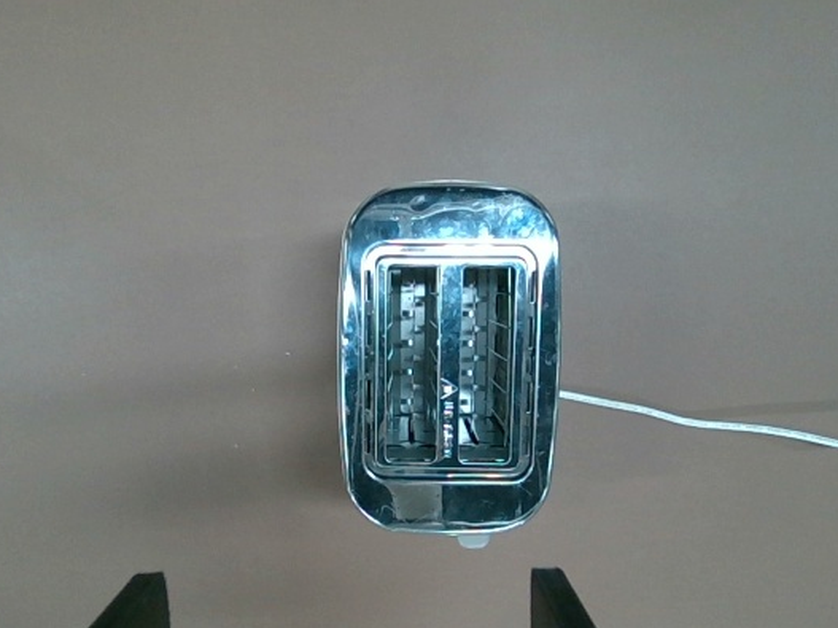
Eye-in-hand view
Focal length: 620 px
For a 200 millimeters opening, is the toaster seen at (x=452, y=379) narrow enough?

yes

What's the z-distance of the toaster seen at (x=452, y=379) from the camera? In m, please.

0.421 meters

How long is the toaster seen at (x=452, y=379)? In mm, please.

242 millimeters

